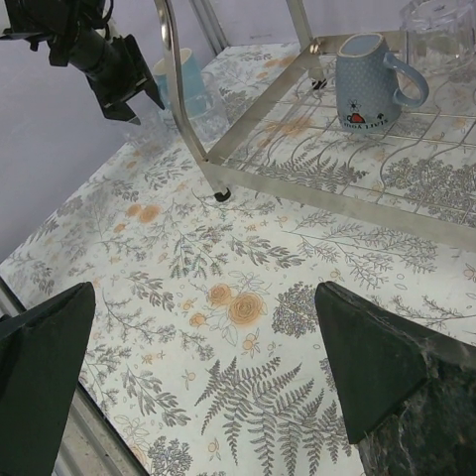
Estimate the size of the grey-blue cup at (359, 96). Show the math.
Actual size ≈ 8.1 cm
Opposite edges: (339, 117), (396, 60)
Size in pixels = √((396 - 339)² + (117 - 60)²) = 81 px
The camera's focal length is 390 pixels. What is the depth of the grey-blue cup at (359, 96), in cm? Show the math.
Distance from the camera = focal length × actual size / size in pixels = 390 × 8.1 / 81 = 39.0 cm
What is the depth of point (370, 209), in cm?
34.7
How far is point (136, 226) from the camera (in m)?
0.607
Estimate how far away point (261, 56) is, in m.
0.799
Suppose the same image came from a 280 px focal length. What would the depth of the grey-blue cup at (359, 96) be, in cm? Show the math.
Distance from the camera = focal length × actual size / size in pixels = 280 × 8.1 / 81 = 28.0 cm
